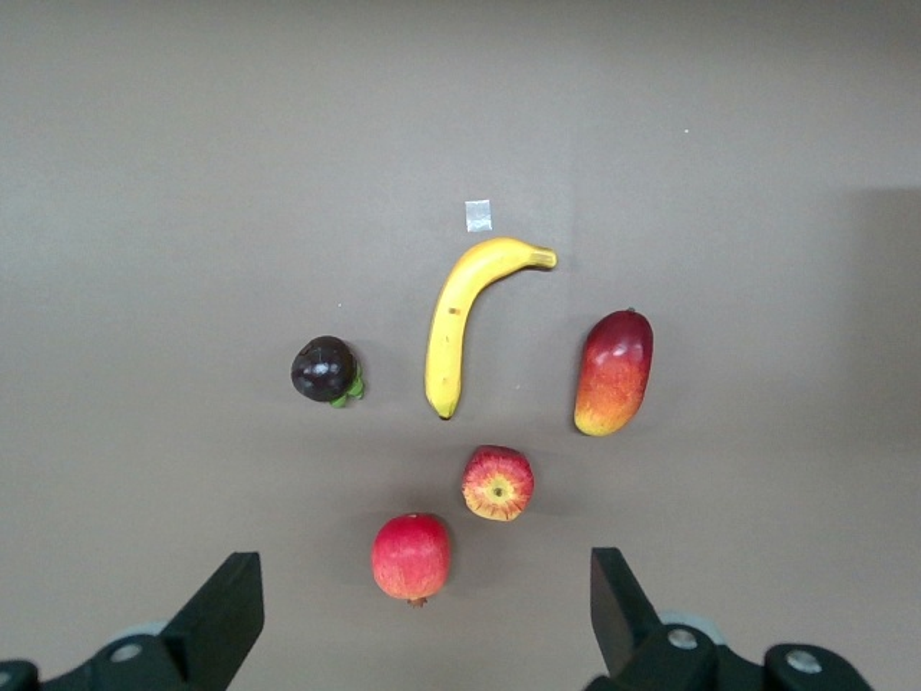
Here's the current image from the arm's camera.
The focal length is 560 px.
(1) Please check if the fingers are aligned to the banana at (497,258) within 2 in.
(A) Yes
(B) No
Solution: B
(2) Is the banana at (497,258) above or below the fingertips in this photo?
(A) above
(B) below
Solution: A
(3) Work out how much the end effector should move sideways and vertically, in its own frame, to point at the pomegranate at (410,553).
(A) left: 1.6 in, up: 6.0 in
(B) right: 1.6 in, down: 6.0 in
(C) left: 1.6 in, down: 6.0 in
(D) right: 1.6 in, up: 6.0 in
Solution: C
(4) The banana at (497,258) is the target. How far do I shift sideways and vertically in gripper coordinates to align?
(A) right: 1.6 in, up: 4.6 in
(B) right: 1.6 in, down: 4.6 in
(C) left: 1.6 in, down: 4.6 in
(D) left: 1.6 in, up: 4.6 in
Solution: A
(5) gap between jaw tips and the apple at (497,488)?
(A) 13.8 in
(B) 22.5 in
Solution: A
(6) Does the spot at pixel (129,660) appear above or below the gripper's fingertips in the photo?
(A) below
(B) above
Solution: A
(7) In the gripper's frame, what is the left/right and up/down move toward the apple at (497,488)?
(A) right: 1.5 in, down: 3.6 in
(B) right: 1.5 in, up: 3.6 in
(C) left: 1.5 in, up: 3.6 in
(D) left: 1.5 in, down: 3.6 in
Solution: A
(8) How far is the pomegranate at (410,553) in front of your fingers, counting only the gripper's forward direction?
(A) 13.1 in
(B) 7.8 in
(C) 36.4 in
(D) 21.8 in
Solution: A
